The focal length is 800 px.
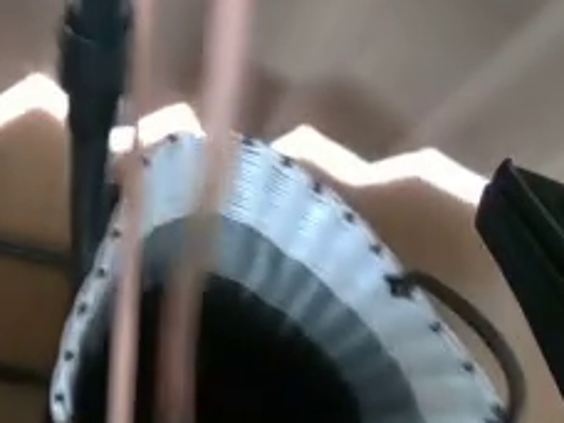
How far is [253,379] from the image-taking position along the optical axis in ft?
3.14

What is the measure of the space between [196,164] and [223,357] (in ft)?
1.05

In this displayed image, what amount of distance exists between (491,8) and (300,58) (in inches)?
7.80

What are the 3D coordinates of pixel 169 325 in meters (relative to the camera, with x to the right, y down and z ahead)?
(-0.133, 0.134, 0.929)

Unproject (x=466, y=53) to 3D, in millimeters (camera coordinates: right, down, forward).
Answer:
(181, -159, 851)

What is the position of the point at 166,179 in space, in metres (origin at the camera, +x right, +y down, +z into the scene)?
(-0.106, -0.029, 0.723)

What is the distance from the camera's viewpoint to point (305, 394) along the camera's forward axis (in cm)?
96.0

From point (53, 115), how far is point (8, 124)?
0.198ft

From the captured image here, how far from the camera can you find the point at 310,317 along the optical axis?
89.1 centimetres

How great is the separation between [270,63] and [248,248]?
206 millimetres

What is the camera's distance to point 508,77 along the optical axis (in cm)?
88.5

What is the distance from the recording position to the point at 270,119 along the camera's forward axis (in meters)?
1.02

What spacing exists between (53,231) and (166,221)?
0.28 metres

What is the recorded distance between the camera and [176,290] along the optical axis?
91.5 cm

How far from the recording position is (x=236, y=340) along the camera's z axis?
3.141ft

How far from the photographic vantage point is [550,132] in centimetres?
99.1

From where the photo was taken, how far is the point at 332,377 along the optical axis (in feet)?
3.03
